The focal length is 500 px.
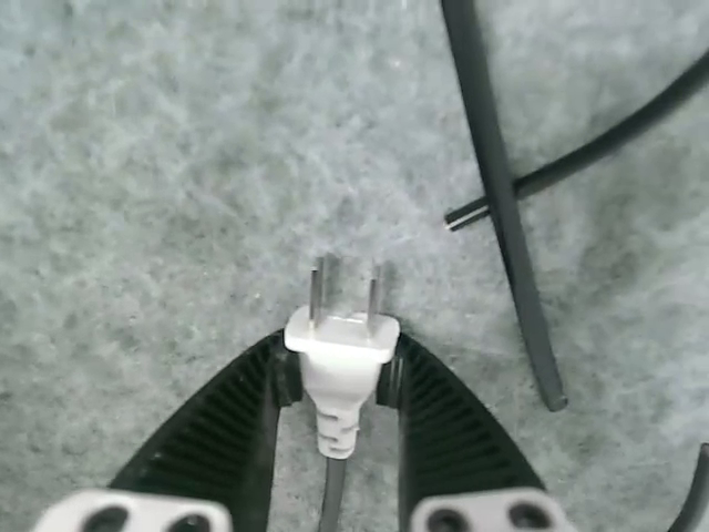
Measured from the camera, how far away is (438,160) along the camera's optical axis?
0.330 feet

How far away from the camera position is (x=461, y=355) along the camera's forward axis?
122mm

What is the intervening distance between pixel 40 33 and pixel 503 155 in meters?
0.088

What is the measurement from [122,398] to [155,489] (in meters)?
0.058

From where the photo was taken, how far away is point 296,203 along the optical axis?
10.4 cm

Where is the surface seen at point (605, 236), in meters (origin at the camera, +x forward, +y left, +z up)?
(0.108, -0.052, 0.006)

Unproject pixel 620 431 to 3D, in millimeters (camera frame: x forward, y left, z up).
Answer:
(133, -68, -44)

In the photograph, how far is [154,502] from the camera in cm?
7.2

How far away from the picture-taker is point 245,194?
4.07 inches

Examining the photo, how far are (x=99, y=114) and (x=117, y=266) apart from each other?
0.108ft

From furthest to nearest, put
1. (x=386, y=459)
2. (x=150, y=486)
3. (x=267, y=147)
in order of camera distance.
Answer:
(x=386, y=459) → (x=267, y=147) → (x=150, y=486)

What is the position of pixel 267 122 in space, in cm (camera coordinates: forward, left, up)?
(9.7, 1.9, 2.8)

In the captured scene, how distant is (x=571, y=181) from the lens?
0.103 metres

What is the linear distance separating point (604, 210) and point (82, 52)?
10.6 cm

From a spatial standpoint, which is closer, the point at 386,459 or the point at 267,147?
the point at 267,147

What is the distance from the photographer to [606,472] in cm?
14.0

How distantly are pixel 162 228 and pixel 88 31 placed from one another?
0.127ft

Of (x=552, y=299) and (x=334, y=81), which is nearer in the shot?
(x=334, y=81)

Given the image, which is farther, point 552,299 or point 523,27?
point 552,299

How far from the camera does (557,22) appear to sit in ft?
0.295

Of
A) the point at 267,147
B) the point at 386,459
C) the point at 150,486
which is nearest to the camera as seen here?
the point at 150,486

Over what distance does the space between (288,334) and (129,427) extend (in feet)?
0.188

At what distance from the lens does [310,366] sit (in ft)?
0.362
